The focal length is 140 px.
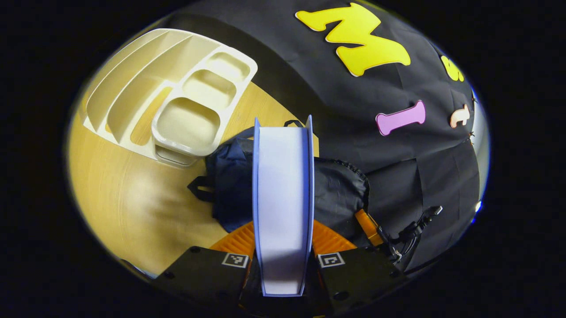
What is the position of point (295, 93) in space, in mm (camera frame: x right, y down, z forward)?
(49, -300, 489)

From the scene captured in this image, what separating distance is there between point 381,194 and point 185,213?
0.901 meters

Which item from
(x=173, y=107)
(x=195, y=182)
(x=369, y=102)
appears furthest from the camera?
(x=369, y=102)

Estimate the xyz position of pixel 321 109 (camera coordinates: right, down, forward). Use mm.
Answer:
(167, -248, 545)

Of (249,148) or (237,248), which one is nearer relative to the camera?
(237,248)

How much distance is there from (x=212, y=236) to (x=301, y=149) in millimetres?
309

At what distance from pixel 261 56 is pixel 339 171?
0.453m

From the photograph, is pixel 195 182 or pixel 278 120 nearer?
pixel 195 182

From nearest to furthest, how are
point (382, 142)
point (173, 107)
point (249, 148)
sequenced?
point (173, 107), point (249, 148), point (382, 142)

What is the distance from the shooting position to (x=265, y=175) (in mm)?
98

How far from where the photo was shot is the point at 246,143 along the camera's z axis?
329 mm

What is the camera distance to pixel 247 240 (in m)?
0.093

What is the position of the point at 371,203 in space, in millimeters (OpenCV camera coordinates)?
(553, 303, 713)

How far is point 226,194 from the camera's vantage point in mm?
283

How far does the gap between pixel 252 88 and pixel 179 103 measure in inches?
15.66

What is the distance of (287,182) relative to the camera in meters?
0.097

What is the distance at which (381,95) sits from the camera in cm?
38.3

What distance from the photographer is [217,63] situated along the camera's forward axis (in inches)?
6.66

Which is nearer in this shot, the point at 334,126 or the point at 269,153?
the point at 269,153

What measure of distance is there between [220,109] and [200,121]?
3.7 centimetres

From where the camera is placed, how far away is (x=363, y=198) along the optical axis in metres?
0.261

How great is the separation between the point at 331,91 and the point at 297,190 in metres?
0.497

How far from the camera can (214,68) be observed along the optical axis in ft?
0.542
